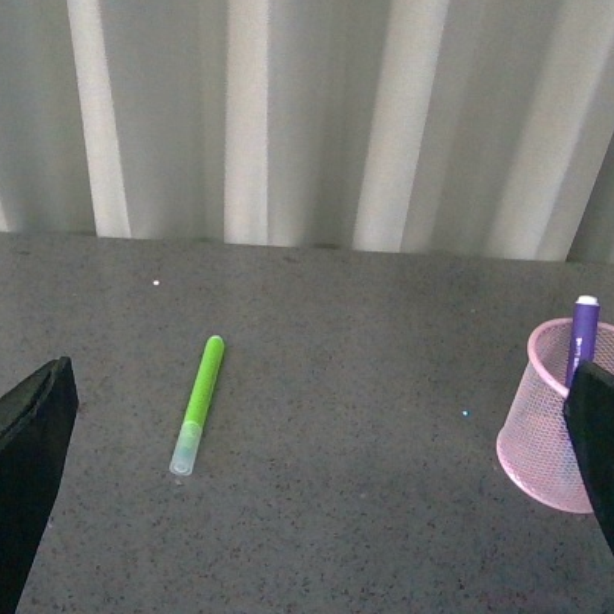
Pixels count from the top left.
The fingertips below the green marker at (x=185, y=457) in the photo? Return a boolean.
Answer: false
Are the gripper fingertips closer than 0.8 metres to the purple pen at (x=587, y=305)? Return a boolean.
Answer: true
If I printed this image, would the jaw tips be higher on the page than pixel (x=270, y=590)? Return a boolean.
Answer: true
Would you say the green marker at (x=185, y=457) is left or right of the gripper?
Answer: left
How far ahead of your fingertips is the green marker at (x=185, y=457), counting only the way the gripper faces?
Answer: 216 millimetres
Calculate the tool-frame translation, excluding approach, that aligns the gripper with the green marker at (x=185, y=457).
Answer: 60 millimetres left, 261 millimetres down
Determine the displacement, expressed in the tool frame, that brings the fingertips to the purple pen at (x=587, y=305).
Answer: 209 millimetres right, 160 millimetres down, 254 millimetres forward
